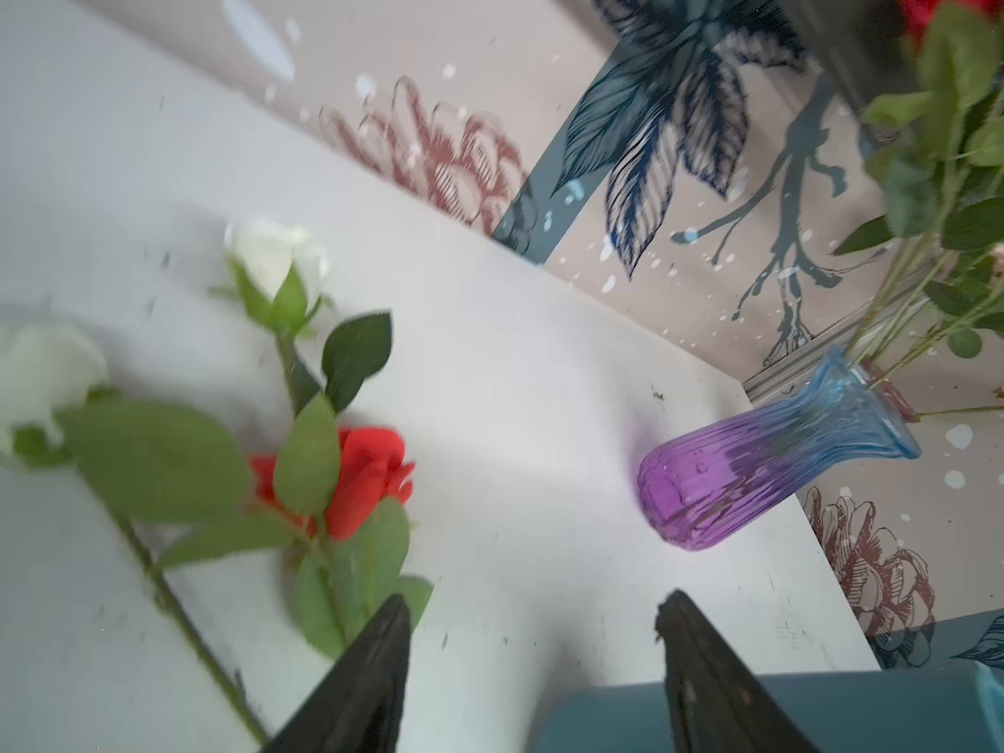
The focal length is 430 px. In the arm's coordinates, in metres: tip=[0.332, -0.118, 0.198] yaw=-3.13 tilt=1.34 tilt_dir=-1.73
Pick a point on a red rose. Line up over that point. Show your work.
Red rose: pixel (374, 474)
Where the gripper would land: (291, 741)
Gap right in the image ≈ -0.011 m, after correcting for the viewing angle (in raw pixels, the point is right of the landing spot)
Gap up in the image ≈ 0.097 m
Image right, in the arm's axes = (cos(yaw), sin(yaw)) = (cos(-3.13), sin(-3.13)) = (-1.000, -0.012)
Image up, in the arm's axes = (-sin(yaw), cos(yaw)) = (0.012, -1.000)
Move = gap right × image right + gap up × image up = -0.011 × (-1.000, -0.012) + 0.097 × (0.012, -1.000) = (0.012, -0.097) m
Goal = tip + move = (0.332, -0.118) + (0.012, -0.097) = (0.344, -0.215) m
Length of the move = √(0.012² + (-0.097)²) = 0.098 m
Lined up before the move (within 0.02 m)? 0.098 ≥ 0.02, so no
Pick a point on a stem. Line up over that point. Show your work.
Stem: pixel (164, 597)
Where the gripper would land: (291, 741)
Gap right in the image ≈ -0.073 m
Gap up in the image ≈ 0.041 m
Image right, in the arm's axes = (cos(yaw), sin(yaw)) = (cos(-3.13), sin(-3.13)) = (-1.000, -0.012)
Image up, in the arm's axes = (-sin(yaw), cos(yaw)) = (0.012, -1.000)
Move = gap right × image right + gap up × image up = -0.073 × (-1.000, -0.012) + 0.041 × (0.012, -1.000) = (0.073, -0.040) m
Goal = tip + move = (0.332, -0.118) + (0.073, -0.040) = (0.405, -0.158) m
Length of the move = √(0.073² + (-0.040)²) = 0.083 m
Lined up before the move (within 0.02 m)? 0.083 ≥ 0.02, so no
